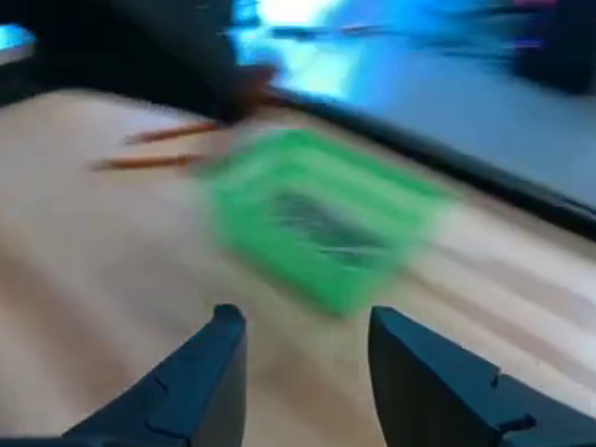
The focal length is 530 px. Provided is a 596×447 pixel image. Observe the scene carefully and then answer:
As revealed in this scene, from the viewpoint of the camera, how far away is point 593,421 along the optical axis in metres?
0.064

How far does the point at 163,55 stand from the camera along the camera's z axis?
0.482ft

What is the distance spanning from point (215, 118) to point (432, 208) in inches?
9.21

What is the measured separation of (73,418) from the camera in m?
0.284

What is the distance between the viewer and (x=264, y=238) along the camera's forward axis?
1.167 feet

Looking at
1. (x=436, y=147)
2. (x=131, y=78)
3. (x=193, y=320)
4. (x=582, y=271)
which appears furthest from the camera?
(x=436, y=147)

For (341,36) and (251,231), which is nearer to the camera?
(251,231)

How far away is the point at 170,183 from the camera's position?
1.558ft

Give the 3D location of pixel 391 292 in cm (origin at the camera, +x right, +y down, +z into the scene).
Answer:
(6.6, 4.9, 37.4)

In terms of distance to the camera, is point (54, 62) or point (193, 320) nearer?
point (54, 62)

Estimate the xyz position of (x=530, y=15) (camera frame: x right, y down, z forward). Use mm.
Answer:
(1166, -1048, 2736)

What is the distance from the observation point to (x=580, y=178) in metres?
2.121

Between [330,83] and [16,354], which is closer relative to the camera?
[16,354]

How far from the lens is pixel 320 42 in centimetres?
324.5

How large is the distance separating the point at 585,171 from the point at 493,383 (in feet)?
7.815

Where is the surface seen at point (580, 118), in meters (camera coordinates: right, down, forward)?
(1.303, -0.484, 2.516)

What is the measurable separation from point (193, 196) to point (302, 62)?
272.6cm

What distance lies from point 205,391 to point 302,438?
23.5 centimetres

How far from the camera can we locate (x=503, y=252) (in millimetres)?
412

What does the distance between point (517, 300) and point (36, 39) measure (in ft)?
1.101

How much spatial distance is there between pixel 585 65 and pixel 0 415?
117.17 inches

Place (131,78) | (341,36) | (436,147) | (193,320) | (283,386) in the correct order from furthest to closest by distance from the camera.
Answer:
(341,36) > (436,147) > (193,320) > (283,386) > (131,78)

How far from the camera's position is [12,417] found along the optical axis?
28.2cm
